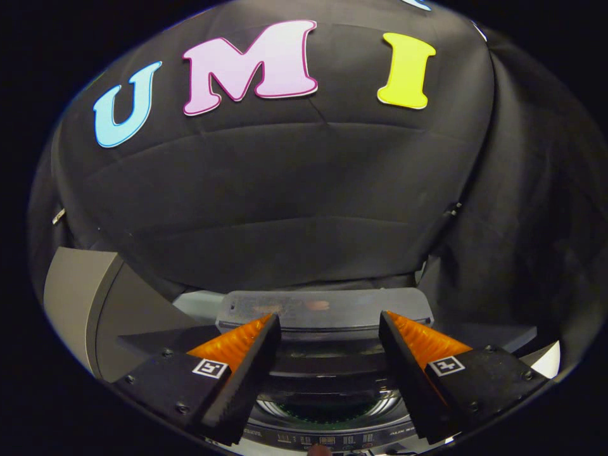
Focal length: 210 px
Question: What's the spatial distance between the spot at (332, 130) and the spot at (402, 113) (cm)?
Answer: It's about 21.0 cm.

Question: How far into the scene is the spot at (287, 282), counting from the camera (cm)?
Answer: 94.7 cm from the camera.

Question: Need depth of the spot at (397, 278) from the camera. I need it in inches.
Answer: Somewhere near 39.0 in.

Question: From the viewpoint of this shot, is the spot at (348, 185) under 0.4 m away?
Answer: No

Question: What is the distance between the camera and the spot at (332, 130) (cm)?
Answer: Looks like 49.4 cm.

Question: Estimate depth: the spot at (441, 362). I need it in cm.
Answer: That's 5.7 cm.

